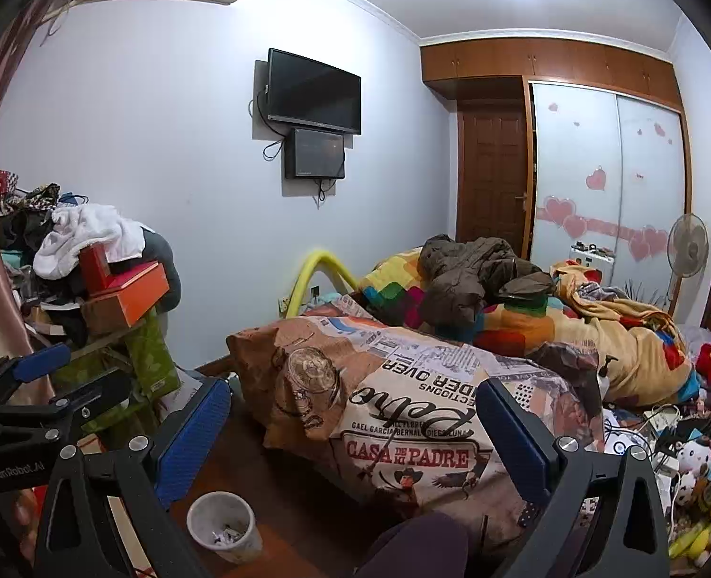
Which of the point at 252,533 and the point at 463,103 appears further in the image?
the point at 463,103

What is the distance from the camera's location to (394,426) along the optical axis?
0.559 m

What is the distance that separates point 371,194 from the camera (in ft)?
6.787

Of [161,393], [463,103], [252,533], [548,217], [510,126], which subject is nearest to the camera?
[252,533]

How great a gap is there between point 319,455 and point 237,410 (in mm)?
721

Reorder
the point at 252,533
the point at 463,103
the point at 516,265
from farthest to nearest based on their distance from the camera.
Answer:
the point at 463,103 > the point at 516,265 > the point at 252,533

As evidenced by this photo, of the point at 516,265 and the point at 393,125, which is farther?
the point at 393,125

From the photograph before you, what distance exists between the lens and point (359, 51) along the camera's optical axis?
64.00 inches

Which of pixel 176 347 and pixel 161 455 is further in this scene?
pixel 176 347

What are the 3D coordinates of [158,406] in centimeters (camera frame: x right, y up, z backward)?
(-80.4, -47.3, -92.1)

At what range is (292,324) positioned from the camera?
0.820 m

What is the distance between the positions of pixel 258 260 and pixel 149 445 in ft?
4.916

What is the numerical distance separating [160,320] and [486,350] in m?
1.344

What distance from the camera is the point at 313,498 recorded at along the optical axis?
30.11 inches

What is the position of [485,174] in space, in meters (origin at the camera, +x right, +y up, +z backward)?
(1.418, 1.260, -2.787)

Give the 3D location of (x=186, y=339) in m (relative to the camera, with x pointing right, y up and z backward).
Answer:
(-0.829, -0.244, -1.250)

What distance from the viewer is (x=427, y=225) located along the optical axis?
2.827 metres

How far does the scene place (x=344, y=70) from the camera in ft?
4.829

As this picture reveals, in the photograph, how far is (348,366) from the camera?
2.339 feet

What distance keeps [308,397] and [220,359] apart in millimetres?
991

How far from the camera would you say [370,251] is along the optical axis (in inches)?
86.27

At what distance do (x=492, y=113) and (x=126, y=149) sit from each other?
323.8cm

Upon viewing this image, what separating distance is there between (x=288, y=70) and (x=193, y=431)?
167.5 cm
